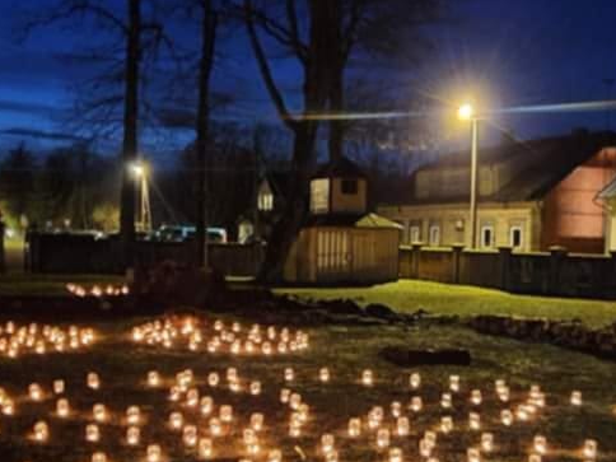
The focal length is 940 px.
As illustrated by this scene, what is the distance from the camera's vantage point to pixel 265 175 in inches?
2417

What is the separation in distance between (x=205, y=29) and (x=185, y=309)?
591 inches

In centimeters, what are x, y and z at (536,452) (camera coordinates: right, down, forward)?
(180, 175, 722)

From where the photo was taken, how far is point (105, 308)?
20.1 meters

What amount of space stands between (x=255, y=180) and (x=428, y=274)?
36.8m

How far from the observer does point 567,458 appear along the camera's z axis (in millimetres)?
7263

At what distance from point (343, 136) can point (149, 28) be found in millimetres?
7324

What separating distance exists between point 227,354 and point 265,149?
60982 mm

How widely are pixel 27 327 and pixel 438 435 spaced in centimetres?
1068

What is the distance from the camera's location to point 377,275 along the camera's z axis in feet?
112

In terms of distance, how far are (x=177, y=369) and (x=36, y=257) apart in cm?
2916

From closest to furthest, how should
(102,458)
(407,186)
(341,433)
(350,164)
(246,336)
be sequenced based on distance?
(102,458)
(341,433)
(246,336)
(350,164)
(407,186)

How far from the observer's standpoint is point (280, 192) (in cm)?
5255

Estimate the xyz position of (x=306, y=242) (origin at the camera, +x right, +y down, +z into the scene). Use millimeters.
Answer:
(-42, 425, 33404)

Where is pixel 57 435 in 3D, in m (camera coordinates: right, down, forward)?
(-2.15, 1.77, 8.15)

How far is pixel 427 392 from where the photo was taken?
34.4ft

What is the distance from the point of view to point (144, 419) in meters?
8.90

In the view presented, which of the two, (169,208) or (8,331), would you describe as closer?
(8,331)

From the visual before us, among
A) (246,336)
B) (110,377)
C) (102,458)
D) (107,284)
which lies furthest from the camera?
(107,284)

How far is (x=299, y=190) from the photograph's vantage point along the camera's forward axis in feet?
105

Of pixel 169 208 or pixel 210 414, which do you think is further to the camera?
pixel 169 208

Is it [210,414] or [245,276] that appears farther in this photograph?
[245,276]

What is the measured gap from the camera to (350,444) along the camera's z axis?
7.81 metres
